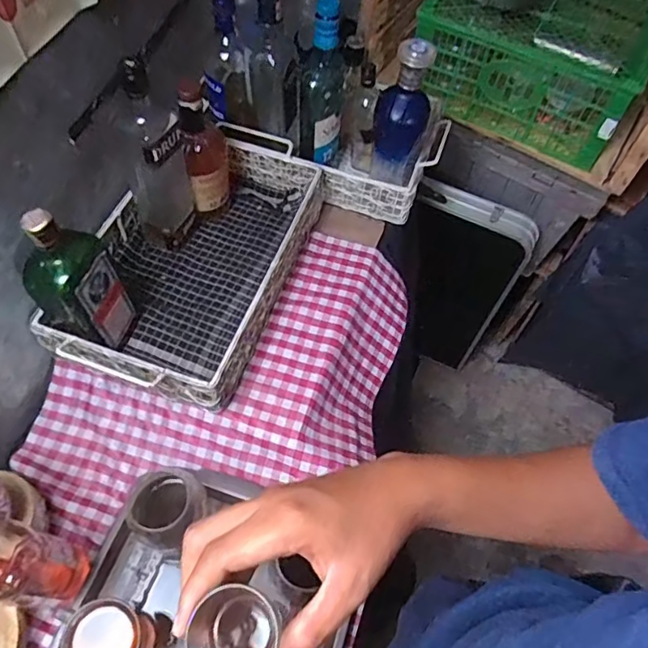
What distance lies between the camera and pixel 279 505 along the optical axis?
0.296 metres

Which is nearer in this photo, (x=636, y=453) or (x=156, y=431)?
(x=636, y=453)

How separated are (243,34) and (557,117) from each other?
2.043ft

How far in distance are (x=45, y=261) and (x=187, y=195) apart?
0.246 m

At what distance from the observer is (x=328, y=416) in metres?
0.735

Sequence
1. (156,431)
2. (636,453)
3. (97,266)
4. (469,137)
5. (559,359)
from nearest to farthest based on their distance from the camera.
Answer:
(636,453) < (97,266) < (156,431) < (469,137) < (559,359)

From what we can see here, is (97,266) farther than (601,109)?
No

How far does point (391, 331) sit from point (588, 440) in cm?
94.9

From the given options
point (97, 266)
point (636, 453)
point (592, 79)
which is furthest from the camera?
point (592, 79)

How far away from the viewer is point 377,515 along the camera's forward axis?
31.1cm

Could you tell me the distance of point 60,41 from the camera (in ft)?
1.914

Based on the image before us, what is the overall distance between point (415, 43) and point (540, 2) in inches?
23.41

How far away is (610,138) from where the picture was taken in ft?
3.297

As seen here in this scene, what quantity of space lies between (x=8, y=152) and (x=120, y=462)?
389 millimetres

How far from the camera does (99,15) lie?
2.022ft

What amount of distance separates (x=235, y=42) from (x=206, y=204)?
0.796ft

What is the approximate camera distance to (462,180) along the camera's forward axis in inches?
44.38

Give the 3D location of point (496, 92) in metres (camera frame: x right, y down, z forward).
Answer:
(0.333, -0.446, 1.040)

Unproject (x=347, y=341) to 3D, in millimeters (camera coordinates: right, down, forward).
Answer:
(35, 26, 797)

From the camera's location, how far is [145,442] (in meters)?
0.709

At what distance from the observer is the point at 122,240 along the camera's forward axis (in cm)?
79.4

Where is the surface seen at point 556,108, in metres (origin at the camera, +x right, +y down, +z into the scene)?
(0.440, -0.409, 1.022)

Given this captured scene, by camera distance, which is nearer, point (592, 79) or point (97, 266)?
point (97, 266)
